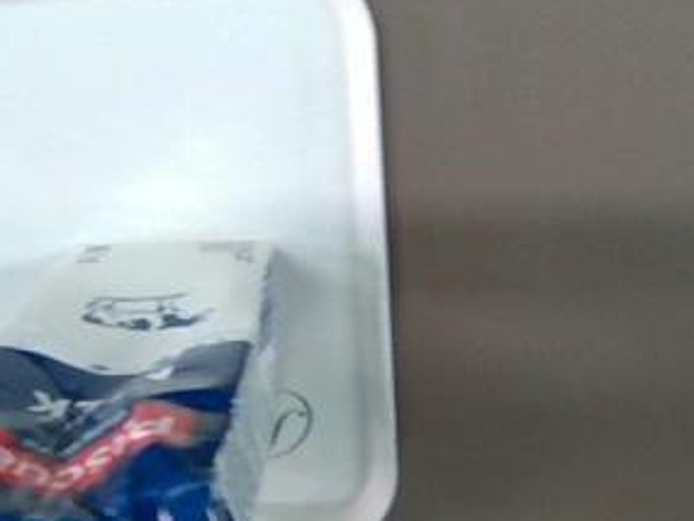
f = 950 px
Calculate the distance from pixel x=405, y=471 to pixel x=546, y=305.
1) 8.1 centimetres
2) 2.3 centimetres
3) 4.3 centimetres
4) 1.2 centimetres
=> 1
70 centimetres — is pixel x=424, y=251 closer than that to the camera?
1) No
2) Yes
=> 2
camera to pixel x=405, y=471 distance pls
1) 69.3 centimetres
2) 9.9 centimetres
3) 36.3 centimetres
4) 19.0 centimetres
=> 3
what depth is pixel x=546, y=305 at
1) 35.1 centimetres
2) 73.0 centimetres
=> 1
